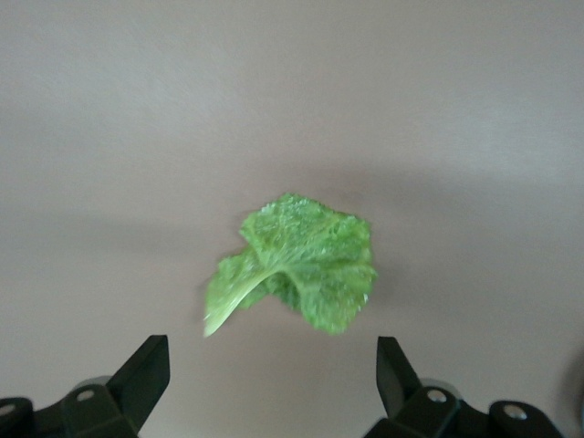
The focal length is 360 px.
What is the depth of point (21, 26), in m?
0.276
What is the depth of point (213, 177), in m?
0.310
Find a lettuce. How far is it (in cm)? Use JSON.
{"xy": [302, 269], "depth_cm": 31.5}
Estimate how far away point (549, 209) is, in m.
0.328
